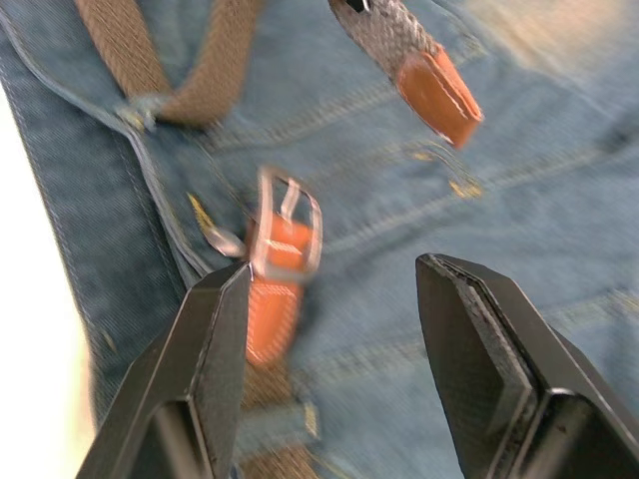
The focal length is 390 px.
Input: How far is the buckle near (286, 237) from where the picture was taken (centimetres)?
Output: 16.9 cm.
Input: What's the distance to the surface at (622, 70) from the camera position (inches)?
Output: 11.9 in.
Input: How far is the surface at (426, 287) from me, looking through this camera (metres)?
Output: 0.094 m.
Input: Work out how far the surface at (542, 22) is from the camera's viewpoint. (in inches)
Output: 12.1 in.
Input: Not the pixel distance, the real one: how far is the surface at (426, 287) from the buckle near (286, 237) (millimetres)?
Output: 86 mm.
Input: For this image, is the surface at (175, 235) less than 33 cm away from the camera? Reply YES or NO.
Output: YES.
